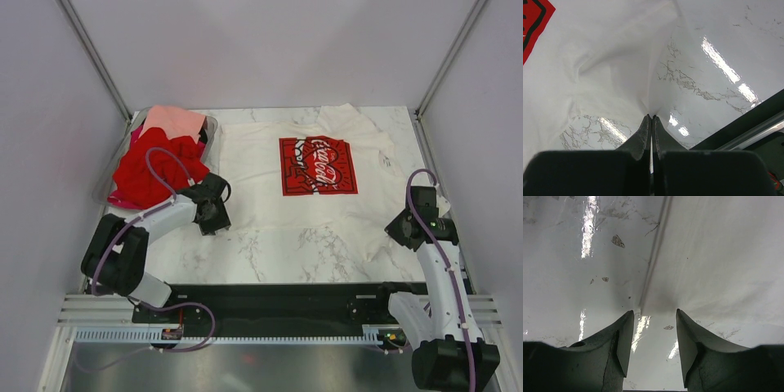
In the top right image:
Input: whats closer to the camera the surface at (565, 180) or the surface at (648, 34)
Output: The nearer one is the surface at (565, 180).
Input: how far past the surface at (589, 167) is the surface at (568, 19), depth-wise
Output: By about 0.207 meters.
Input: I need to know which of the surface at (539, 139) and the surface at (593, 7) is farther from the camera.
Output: The surface at (539, 139).
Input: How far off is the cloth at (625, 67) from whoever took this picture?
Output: Estimated at 0.247 meters.
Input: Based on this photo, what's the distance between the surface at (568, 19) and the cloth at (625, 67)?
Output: Roughly 0.107 meters.
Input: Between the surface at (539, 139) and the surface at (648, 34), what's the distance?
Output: Roughly 0.306 meters.
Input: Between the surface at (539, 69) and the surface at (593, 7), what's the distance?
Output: approx 0.144 meters
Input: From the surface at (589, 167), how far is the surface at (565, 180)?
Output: Around 0.005 meters, point to point.
